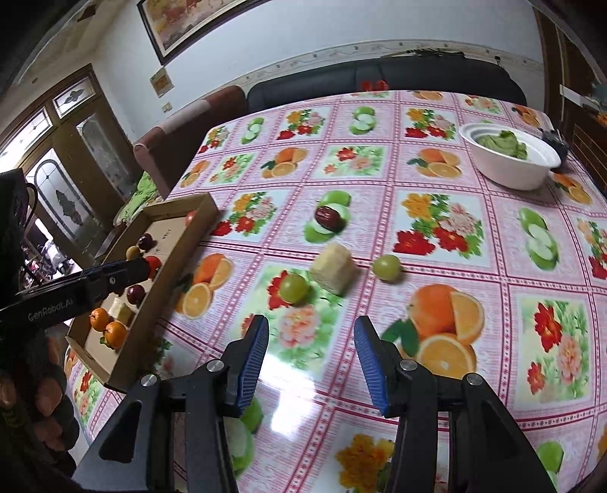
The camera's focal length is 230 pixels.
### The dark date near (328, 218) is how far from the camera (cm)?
About 23.8 centimeters

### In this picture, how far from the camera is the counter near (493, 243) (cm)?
About 17.6 centimeters

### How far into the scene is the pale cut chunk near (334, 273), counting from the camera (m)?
About 0.183 meters

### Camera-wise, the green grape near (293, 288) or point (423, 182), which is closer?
The green grape near (293, 288)

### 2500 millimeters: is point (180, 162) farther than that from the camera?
No

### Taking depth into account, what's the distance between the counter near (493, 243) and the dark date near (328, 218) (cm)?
About 17.4 centimeters

